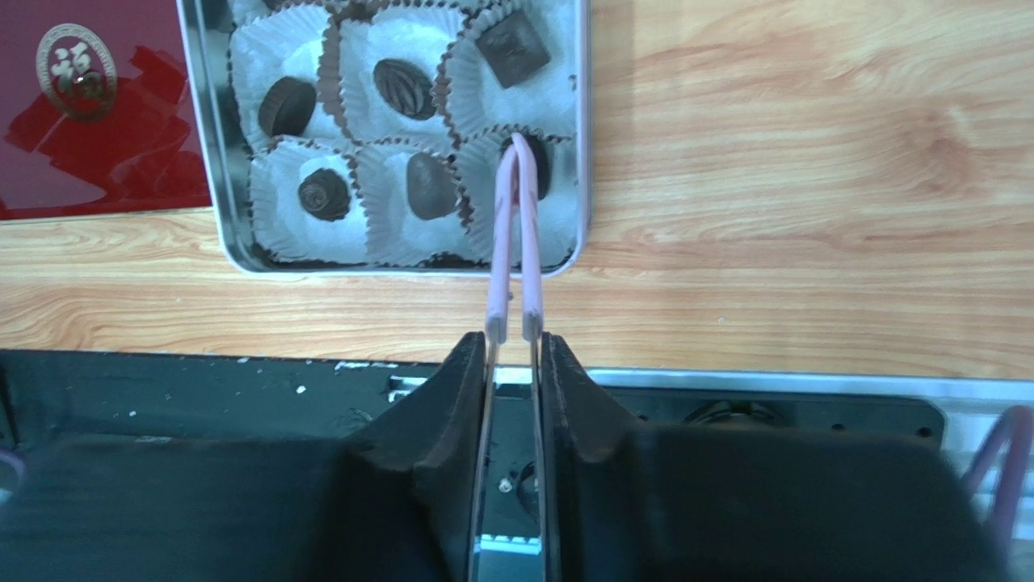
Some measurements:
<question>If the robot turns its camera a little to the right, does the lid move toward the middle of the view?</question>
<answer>No</answer>
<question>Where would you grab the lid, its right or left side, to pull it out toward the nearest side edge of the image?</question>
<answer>Left</answer>
